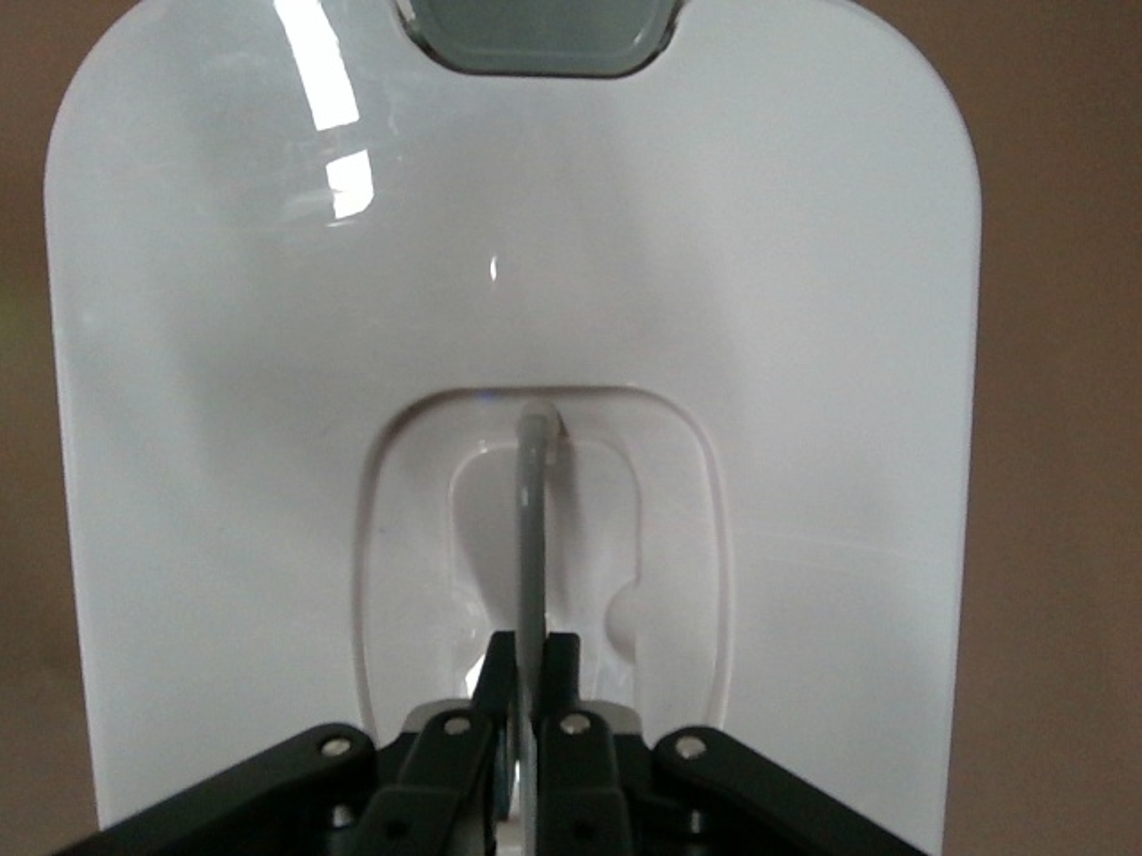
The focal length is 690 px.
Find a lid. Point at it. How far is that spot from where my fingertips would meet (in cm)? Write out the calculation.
Where the fingertips would meet: pixel (533, 697), depth: about 16.4 cm
Lid: pixel (232, 393), depth: about 16.3 cm
Forward = object depth - fingertip depth = 16.3 - 16.4 = -0.1 cm
Right of the fingertips: about -7.1 cm
Down from the fingertips: about -7.2 cm
Distance = sqrt(forward^2 + right^2 + down^2) = sqrt((-0.1)^2 + (-7.1)^2 + (-7.2)^2) = 10.1 cm
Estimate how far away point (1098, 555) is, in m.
0.383
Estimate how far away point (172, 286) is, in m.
0.159
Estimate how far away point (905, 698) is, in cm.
18.6
